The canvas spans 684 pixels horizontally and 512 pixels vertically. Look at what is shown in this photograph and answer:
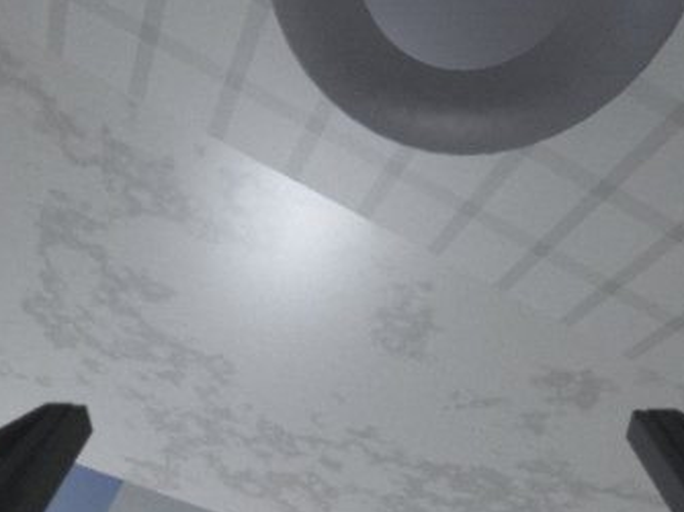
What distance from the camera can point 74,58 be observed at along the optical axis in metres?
0.306

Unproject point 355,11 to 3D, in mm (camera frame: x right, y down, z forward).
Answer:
(6, -111, 251)

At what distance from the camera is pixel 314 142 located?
1.008 feet

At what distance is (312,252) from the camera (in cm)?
36.2

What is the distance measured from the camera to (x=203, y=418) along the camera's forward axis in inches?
20.94

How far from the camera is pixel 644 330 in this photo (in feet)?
1.122

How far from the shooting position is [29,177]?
0.374 metres

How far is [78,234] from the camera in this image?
15.77 inches

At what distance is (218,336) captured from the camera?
0.443 m

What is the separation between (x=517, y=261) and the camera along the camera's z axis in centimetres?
32.9
